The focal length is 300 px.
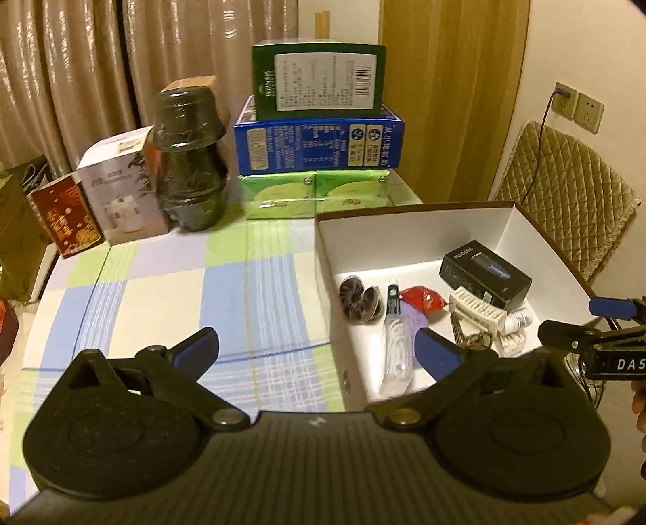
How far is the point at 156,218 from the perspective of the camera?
1.626 ft

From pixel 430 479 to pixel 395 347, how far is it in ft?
0.93

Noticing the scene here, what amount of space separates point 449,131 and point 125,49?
1381 millimetres

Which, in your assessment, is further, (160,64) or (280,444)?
(160,64)

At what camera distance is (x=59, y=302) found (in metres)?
0.39

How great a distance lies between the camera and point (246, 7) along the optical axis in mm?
936

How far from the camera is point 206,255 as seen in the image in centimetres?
48.4

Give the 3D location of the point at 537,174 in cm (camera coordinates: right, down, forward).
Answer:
(61.6, -23.5, 65.8)

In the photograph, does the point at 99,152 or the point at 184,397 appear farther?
the point at 99,152

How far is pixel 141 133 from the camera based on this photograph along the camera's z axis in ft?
1.45

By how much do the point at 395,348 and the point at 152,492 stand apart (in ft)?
0.99

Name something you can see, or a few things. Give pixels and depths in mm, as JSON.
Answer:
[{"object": "checked tablecloth", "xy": [161, 291], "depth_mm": 427}, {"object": "big white box", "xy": [411, 234], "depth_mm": 424}, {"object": "blue box", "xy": [318, 141], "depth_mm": 461}, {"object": "green box", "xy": [318, 81], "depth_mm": 396}]

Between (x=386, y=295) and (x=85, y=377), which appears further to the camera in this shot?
(x=386, y=295)

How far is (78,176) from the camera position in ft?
1.29

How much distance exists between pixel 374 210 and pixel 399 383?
0.22 metres

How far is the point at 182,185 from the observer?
1.481ft

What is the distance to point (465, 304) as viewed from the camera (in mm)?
360

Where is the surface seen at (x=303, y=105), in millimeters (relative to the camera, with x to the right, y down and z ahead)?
(-21, -234, 422)
